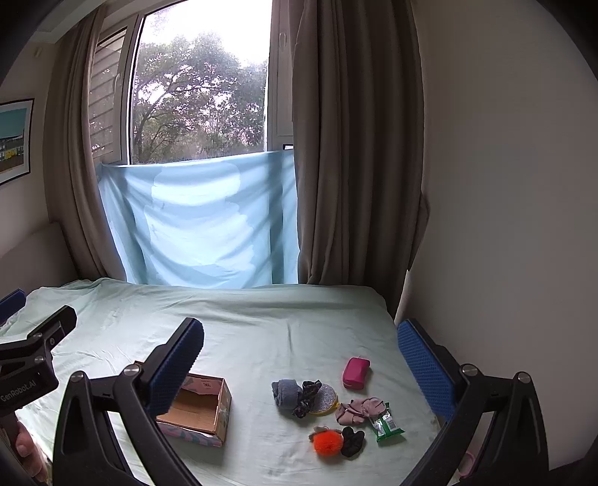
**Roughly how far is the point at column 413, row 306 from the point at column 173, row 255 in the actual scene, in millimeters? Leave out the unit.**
1336

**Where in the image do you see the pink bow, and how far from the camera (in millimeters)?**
column 358, row 409, 507 mm

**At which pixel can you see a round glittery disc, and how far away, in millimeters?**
column 326, row 399, 560 mm

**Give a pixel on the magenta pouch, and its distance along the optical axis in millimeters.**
column 356, row 368, 633 mm

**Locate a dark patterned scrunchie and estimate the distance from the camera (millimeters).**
column 308, row 397, 537 mm

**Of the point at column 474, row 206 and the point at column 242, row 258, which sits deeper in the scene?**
point at column 242, row 258

